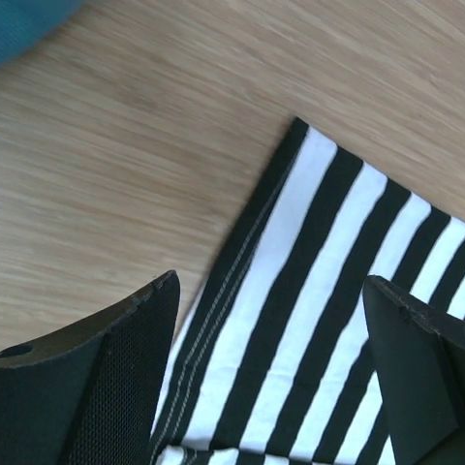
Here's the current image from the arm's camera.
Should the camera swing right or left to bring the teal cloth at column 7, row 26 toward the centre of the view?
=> left
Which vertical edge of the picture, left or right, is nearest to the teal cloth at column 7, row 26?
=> left
